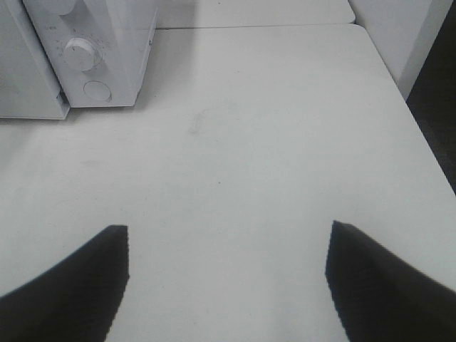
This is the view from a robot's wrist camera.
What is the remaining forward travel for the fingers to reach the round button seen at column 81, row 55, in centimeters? 35.5 cm
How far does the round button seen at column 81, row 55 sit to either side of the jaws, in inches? Left by 6.7 in
